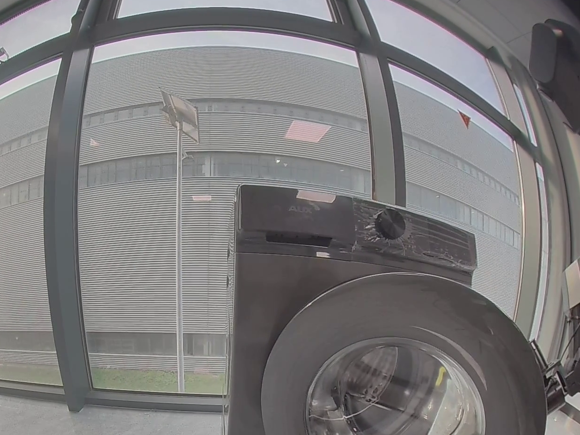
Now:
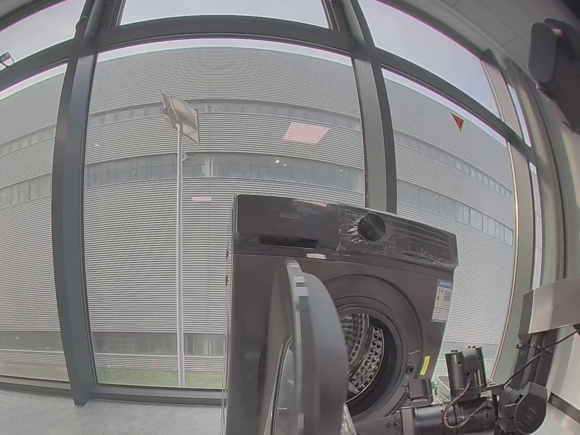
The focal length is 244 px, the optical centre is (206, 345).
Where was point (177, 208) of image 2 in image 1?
[176, 208]
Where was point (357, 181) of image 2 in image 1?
[359, 181]
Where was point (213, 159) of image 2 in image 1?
[213, 158]
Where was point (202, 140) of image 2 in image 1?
[203, 139]
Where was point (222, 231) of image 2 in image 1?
[223, 231]
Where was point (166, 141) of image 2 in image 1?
[165, 141]
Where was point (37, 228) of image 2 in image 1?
[32, 228]
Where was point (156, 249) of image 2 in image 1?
[154, 249]
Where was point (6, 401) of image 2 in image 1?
[1, 406]
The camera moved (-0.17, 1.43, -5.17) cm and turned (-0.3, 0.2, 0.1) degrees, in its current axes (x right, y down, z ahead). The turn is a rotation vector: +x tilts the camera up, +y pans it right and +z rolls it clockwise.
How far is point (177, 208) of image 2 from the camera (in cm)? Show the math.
Match in image 1: (176, 208)
Lens distortion: too large to triangulate
Estimated depth ~ 101.8 cm
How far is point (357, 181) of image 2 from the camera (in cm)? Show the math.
Match in image 1: (359, 181)
Lens distortion: too large to triangulate
Estimated depth ~ 92.0 cm
